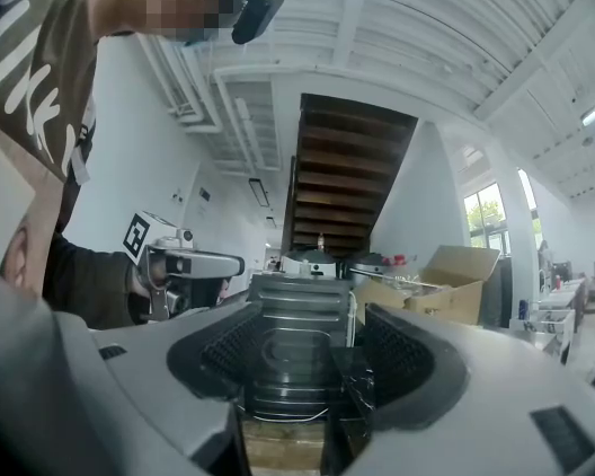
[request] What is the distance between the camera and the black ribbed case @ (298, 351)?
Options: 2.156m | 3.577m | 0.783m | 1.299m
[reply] 0.783m
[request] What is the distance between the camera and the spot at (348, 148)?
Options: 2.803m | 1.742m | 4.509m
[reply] 1.742m
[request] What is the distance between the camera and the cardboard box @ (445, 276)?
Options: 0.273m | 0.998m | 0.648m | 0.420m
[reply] 0.998m
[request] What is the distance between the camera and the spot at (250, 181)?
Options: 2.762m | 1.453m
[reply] 2.762m
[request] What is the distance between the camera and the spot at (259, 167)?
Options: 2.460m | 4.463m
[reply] 2.460m
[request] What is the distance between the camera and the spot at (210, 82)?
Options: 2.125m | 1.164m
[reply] 1.164m
